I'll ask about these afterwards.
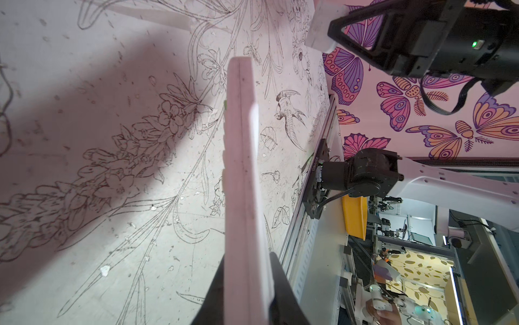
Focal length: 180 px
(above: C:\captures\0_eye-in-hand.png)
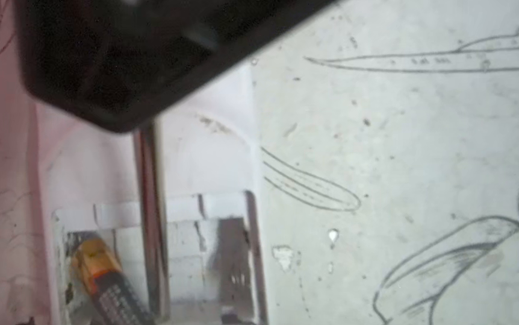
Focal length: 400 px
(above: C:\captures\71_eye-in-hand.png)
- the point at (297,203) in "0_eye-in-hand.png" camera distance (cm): 35.8
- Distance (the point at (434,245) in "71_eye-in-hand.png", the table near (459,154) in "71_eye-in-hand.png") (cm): 2.4
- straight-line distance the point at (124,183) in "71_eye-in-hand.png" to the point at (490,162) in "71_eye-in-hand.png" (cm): 9.7
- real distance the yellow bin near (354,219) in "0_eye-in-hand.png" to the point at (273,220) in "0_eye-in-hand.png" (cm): 57.4
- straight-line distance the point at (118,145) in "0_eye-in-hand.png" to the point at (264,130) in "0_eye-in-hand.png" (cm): 17.9
